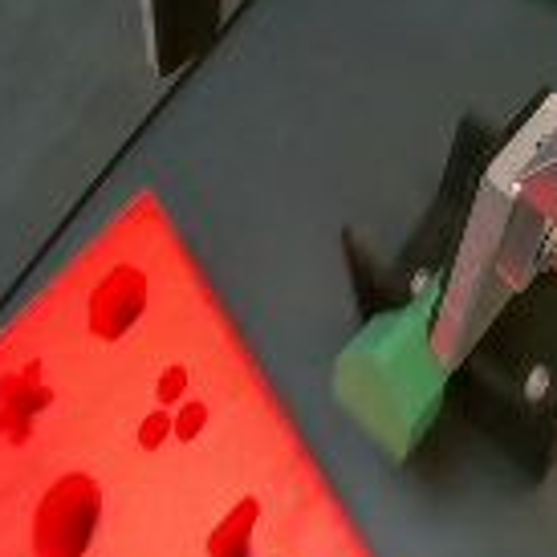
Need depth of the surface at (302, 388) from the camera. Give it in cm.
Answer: Roughly 37.5 centimeters
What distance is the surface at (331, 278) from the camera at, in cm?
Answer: Roughly 39.8 centimeters
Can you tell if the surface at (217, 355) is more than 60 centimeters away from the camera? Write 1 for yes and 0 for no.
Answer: 0
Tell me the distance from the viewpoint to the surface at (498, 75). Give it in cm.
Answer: Roughly 42.4 centimeters
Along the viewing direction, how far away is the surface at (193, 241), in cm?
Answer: Roughly 43.4 centimeters
